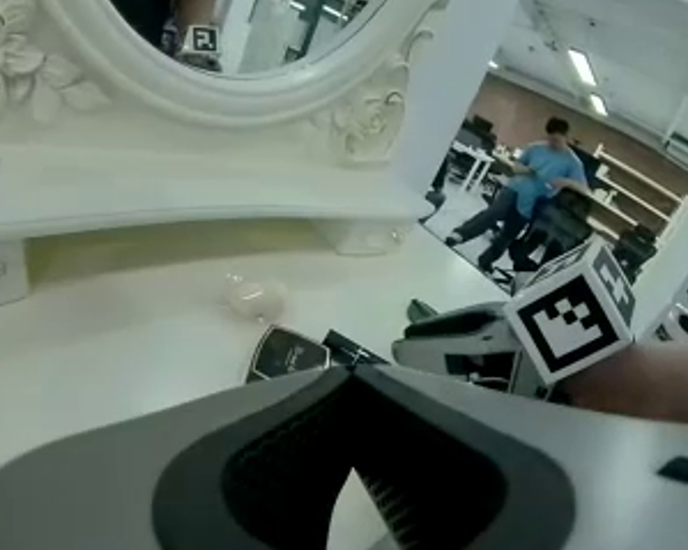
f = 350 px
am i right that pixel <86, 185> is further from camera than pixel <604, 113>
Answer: no
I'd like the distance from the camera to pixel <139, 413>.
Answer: Looks like 232 millimeters.
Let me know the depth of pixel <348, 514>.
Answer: The depth is 238 millimeters.
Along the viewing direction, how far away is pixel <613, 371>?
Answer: Roughly 215 millimeters.
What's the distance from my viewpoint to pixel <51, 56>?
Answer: Maybe 211 millimeters.
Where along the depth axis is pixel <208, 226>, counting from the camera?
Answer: About 438 millimeters.
